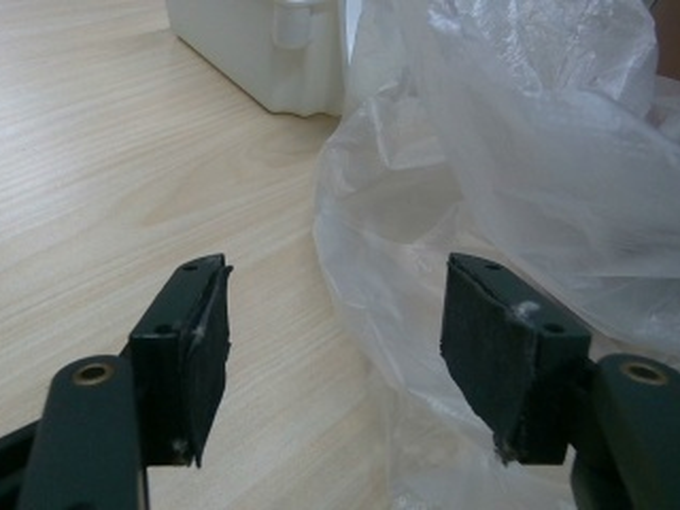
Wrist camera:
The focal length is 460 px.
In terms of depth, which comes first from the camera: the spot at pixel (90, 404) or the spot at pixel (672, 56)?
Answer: The spot at pixel (90, 404)
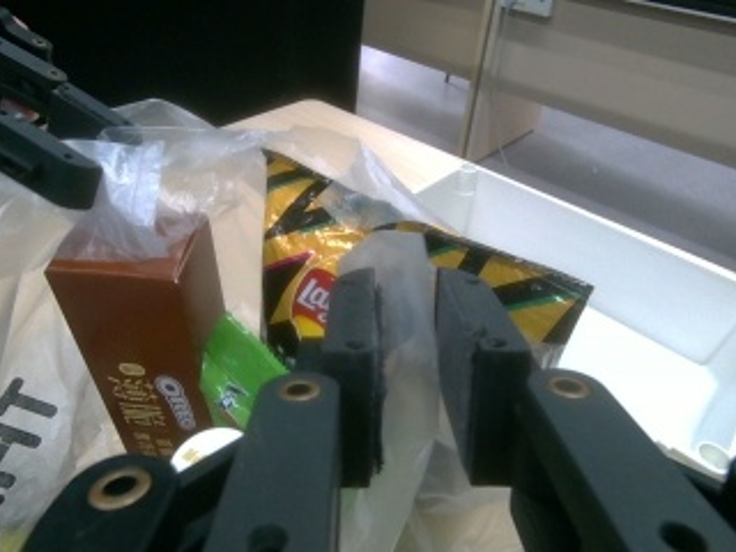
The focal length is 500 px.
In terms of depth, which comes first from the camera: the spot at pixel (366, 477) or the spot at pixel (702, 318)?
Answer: The spot at pixel (366, 477)
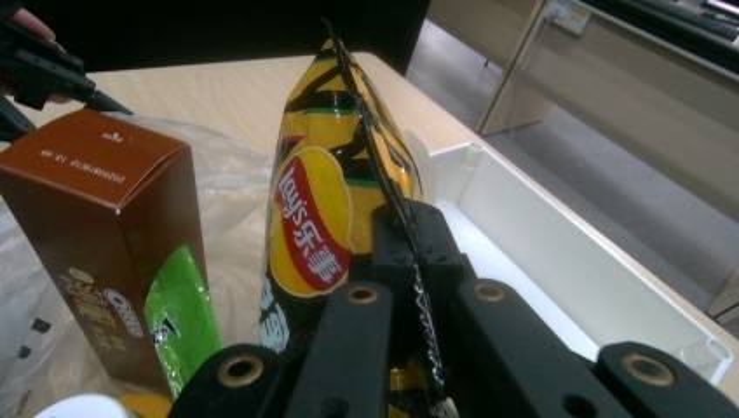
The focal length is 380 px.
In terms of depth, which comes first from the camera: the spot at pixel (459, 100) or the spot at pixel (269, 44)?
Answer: The spot at pixel (269, 44)
